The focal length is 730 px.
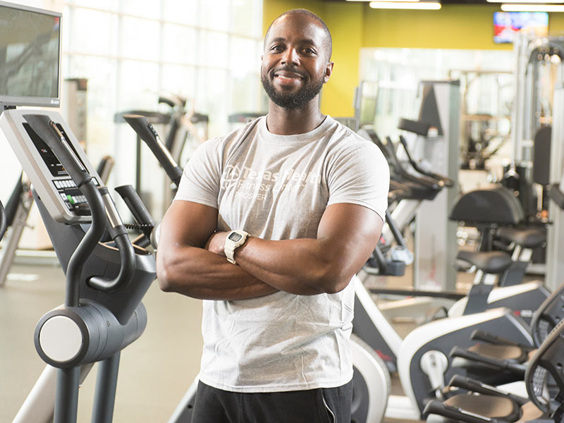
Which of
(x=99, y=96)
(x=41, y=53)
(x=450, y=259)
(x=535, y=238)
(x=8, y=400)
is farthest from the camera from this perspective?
(x=99, y=96)

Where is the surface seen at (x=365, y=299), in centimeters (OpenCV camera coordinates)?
(42, 44, 369)

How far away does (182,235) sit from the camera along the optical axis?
1555mm

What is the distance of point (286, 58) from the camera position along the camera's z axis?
4.94 ft

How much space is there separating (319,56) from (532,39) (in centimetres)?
630

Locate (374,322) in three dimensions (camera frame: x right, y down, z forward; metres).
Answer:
(0.47, 0.56, 3.69)

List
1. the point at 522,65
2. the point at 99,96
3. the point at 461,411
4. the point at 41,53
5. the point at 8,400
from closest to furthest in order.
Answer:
the point at 41,53 < the point at 461,411 < the point at 8,400 < the point at 522,65 < the point at 99,96

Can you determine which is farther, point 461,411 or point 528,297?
point 528,297

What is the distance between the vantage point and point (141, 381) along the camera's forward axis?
3.96m

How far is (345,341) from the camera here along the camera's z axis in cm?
150

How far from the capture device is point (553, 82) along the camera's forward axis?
10539 mm

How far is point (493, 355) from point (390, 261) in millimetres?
620

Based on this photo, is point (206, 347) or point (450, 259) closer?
point (206, 347)

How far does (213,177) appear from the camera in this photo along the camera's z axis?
5.16 ft

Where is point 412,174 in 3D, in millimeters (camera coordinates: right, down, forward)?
(911, -259, 5125)

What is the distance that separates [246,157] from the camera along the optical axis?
1.55m

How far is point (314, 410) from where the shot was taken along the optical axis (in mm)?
1447

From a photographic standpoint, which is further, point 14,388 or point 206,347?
point 14,388

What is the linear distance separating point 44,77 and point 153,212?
7780 mm

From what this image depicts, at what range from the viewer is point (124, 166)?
32.6 feet

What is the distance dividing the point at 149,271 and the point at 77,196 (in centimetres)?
28

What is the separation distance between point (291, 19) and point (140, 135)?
0.84 m

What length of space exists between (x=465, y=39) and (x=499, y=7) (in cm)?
87
